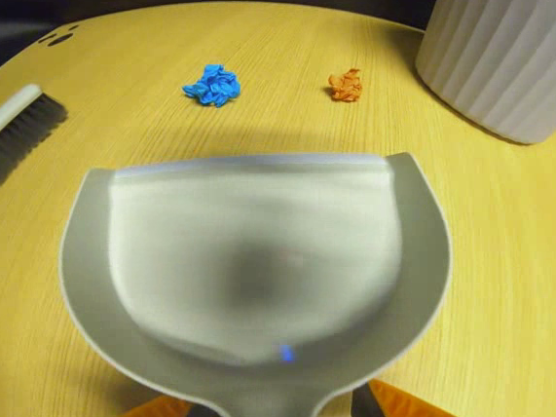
Point to the blue scrap. Answer 'NOT_FOUND' if you can't see it.
(212, 84)
What's the distance from my viewpoint to pixel (225, 295)? No need to be exact. Use a full sentence.
The picture puts pixel (225, 295) at a depth of 150 millimeters.
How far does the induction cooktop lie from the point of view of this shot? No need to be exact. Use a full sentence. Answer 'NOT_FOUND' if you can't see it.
NOT_FOUND
How far away does the desk near (539, 282) sit from the point where this was shot? No need to be exact. Use a full sentence. Answer 'NOT_FOUND' if you can't see it.
The z-distance from the camera to the desk near (539, 282) is 168 millimeters.
Find the orange scrap and give the pixel. Answer 'NOT_FOUND' if you can't see it.
(347, 85)
